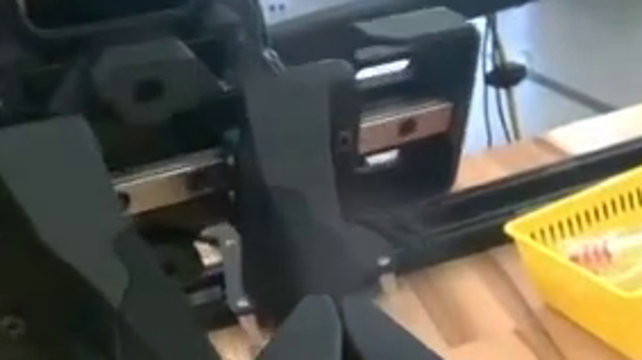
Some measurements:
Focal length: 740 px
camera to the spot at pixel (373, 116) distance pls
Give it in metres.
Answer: around 0.197m
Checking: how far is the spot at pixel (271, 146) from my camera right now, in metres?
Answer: around 0.157m
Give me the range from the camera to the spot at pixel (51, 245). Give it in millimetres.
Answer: around 132mm
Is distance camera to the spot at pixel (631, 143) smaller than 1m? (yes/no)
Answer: yes
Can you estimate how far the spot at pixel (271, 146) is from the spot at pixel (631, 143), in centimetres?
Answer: around 55.5cm
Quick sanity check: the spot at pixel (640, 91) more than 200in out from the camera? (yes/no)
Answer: no
